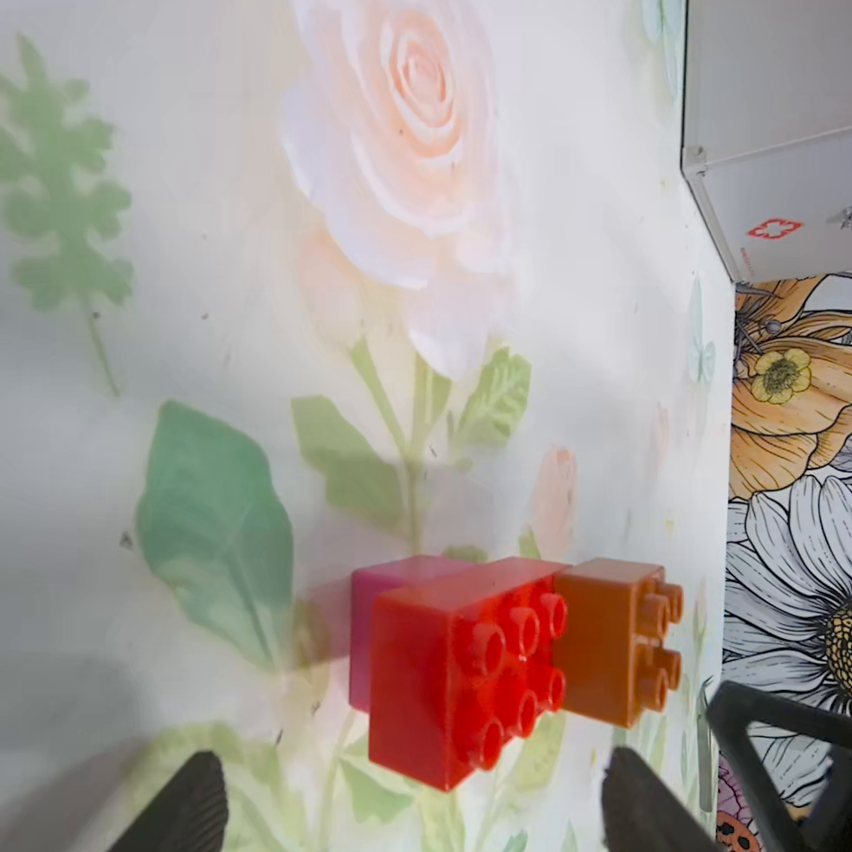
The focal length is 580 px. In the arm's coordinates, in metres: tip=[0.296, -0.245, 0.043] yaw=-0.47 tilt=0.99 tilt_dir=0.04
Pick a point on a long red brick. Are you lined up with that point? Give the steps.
Long red brick: at (460, 673)
Where the gripper would land, going straight down: (262, 713)
Offset right in the picture ≈ 0.015 m
Offset up in the picture ≈ 0.012 m
Picture right, in the arm's axes = (cos(yaw), sin(yaw)) = (cos(-0.47), sin(-0.47)) = (0.892, -0.453)
Picture up, in the arm's axes = (-sin(yaw), cos(yaw)) = (0.453, 0.892)
Move = offset right * picture right + offset up * picture up = 0.015 * (0.892, -0.453) + 0.012 * (0.453, 0.892) = (0.019, 0.004) m
Target = tip + move = (0.296, -0.245) + (0.019, 0.004) = (0.315, -0.241) m
Length of the move = sqrt(0.019^2 + 0.004^2) = 0.019 m
Lined up (within 0.02 m)? 0.019 < 0.02, so yes
